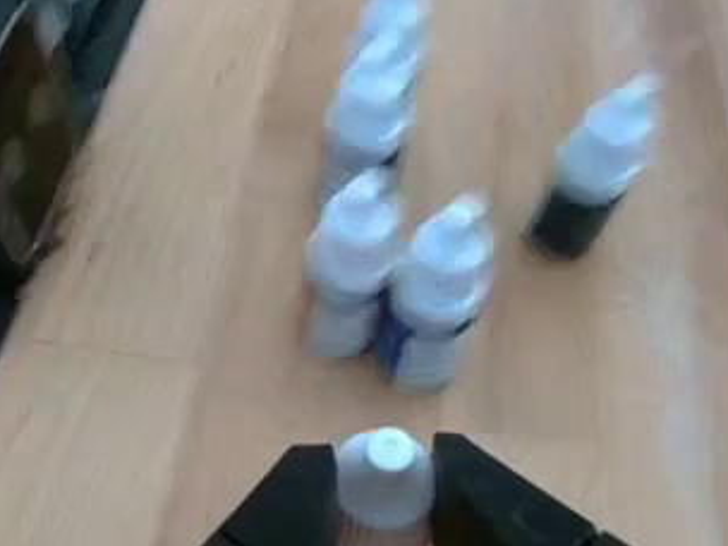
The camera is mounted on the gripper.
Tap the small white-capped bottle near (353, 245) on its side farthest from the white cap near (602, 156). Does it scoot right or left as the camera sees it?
right
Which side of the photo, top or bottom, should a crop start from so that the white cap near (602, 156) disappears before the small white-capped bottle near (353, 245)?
top
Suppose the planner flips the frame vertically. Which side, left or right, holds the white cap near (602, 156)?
right
